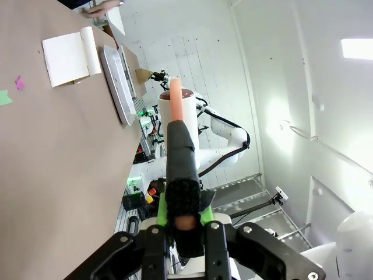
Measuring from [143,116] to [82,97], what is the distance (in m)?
2.038

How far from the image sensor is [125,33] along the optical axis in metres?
3.582

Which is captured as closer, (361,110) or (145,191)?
(145,191)

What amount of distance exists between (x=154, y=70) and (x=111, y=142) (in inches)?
142.71

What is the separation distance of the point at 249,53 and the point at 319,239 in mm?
3544

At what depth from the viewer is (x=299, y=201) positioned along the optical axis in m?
3.130

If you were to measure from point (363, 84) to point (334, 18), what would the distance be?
71.7 centimetres

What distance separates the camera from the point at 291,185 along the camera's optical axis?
11.076ft

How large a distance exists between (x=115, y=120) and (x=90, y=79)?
21.7 centimetres

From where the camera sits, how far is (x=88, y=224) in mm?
356

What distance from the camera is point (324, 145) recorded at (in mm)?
2248

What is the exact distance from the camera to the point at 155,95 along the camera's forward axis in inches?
158.03

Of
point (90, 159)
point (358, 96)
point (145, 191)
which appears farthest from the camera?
point (358, 96)

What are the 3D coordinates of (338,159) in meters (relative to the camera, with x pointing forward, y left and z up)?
(1.990, -1.693, -0.094)

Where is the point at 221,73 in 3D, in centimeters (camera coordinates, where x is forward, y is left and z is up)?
(403.8, -62.3, 156.6)

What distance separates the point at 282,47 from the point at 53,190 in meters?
3.151

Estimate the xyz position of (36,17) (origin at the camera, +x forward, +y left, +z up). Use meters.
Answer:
(0.274, 0.308, 0.265)

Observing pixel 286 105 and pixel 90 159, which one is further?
pixel 286 105

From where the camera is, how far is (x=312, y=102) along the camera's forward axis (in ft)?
7.484

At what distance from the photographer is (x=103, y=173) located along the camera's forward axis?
51.0 cm

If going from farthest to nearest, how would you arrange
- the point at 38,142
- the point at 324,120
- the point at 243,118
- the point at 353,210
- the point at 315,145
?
the point at 243,118, the point at 315,145, the point at 324,120, the point at 353,210, the point at 38,142

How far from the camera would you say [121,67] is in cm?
102.0

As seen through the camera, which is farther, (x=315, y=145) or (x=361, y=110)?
(x=315, y=145)
